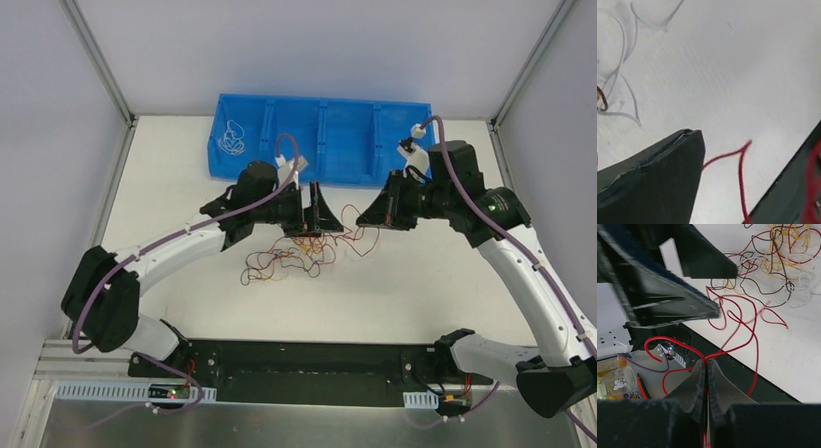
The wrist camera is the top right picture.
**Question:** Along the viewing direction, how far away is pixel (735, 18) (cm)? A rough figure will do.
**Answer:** 35

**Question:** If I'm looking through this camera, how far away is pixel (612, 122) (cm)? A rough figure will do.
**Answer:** 30

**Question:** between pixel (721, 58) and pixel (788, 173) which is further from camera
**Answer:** pixel (788, 173)

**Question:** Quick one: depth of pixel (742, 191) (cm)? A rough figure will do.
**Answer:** 39

